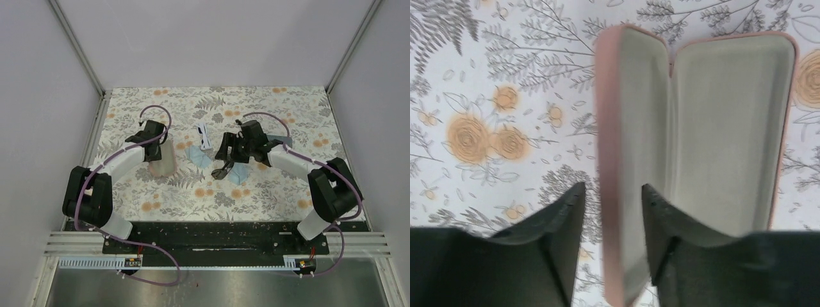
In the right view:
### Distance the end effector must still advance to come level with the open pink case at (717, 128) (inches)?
2.1

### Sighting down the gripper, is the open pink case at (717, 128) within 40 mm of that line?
No.

